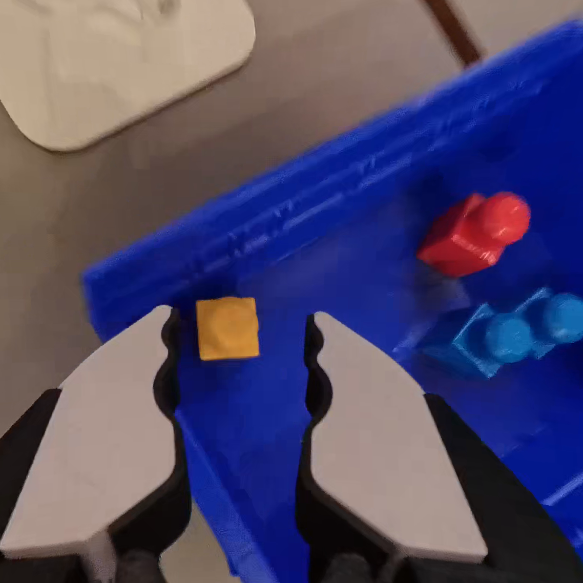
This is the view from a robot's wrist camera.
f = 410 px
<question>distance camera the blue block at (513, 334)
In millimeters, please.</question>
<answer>227 millimeters</answer>
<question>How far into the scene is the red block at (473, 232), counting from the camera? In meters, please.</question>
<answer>0.252 meters</answer>
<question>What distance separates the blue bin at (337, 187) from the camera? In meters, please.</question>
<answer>0.213 meters</answer>
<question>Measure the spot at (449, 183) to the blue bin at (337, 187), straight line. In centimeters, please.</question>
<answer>12.8 centimeters</answer>
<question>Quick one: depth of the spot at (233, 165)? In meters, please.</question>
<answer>0.276 meters</answer>
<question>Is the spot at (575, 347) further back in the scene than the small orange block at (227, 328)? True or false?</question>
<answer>true</answer>
